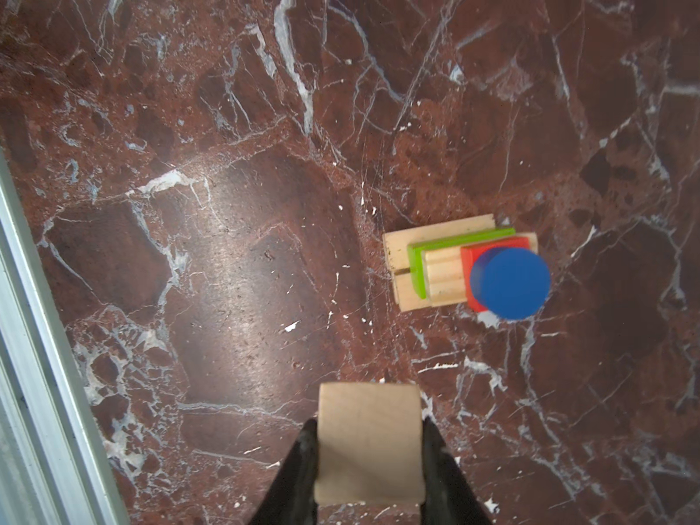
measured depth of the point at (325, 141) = 22.5 cm
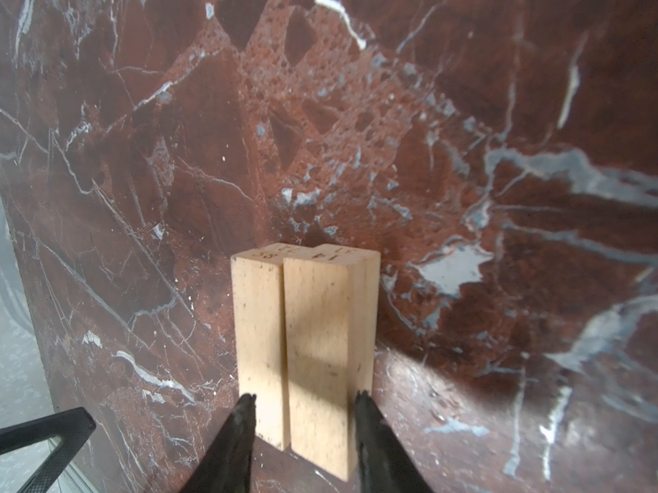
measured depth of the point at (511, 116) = 8.5 cm
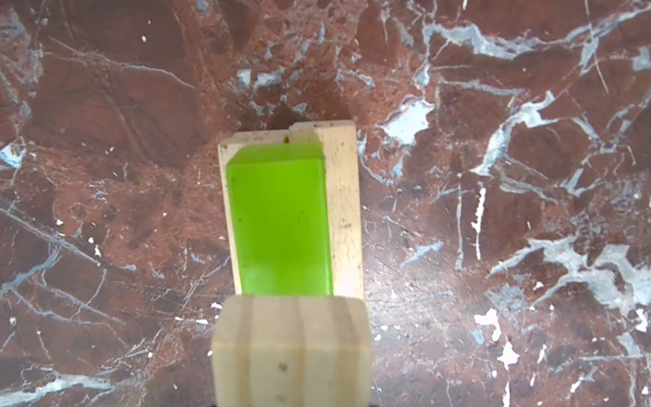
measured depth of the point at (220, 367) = 7.3 cm
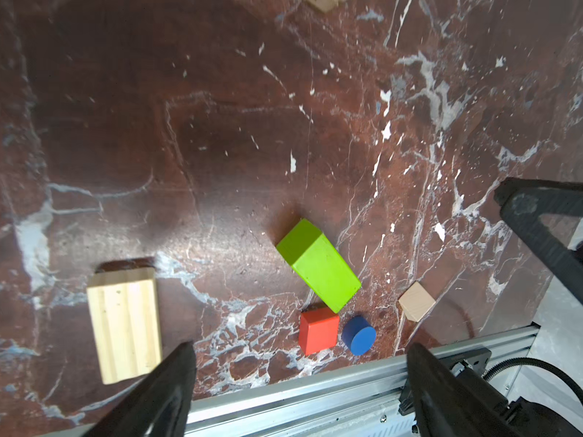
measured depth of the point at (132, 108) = 12.6 cm
